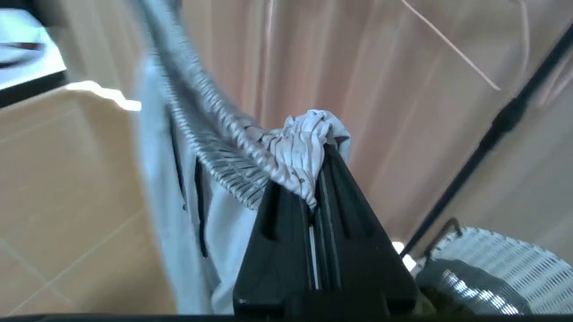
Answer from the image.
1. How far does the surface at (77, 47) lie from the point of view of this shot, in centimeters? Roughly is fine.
It's about 138 cm away.
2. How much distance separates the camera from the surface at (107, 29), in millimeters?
Roughly 1206 mm from the viewpoint.
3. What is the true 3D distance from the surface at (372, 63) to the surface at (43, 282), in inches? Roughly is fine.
Looks like 52 in.
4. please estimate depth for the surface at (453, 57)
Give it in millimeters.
713 mm from the camera.
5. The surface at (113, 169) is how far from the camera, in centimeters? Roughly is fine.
137 cm or so.
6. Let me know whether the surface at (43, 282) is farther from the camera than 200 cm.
No.
